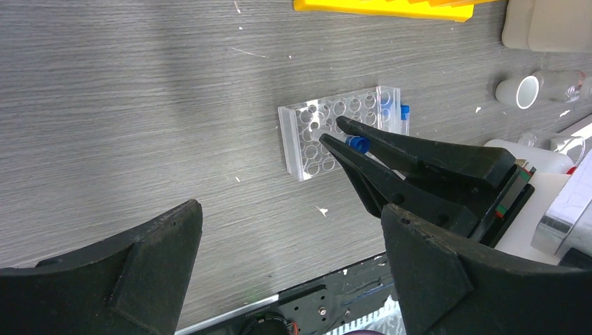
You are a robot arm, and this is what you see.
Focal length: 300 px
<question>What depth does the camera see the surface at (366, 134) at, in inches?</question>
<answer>8.7 in.</answer>
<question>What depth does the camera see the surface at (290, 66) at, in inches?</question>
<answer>12.2 in.</answer>
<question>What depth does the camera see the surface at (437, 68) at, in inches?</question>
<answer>15.3 in.</answer>
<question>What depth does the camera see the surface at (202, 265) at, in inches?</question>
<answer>13.3 in.</answer>
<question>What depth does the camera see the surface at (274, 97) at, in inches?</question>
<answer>12.3 in.</answer>
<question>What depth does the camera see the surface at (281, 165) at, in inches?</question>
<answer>13.4 in.</answer>
